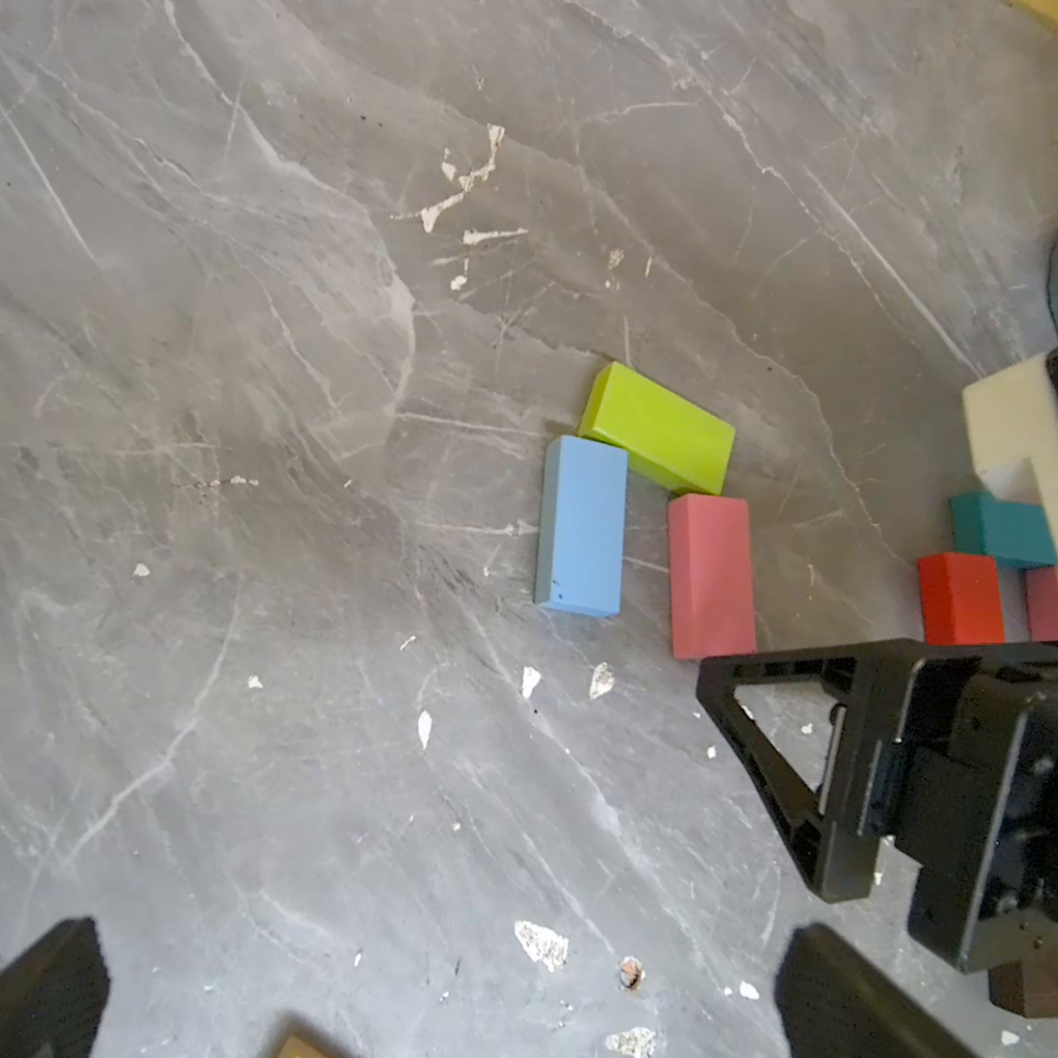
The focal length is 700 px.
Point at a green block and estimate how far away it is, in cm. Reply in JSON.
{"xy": [641, 416], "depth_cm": 27.4}
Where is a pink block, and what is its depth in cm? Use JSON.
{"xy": [710, 520], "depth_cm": 27.5}
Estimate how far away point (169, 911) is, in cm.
21.4
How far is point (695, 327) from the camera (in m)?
0.308
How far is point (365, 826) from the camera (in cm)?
23.4
